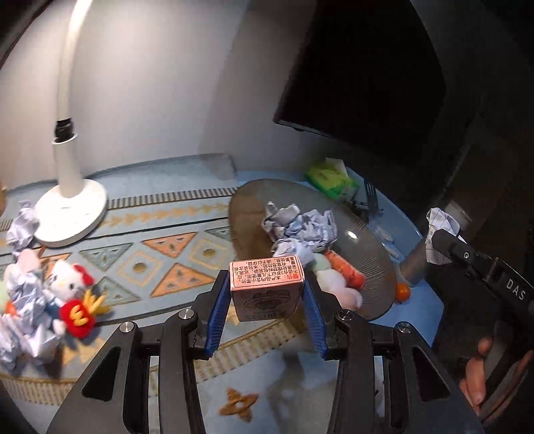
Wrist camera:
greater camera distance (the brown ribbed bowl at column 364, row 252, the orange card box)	The brown ribbed bowl
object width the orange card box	1.5 inches
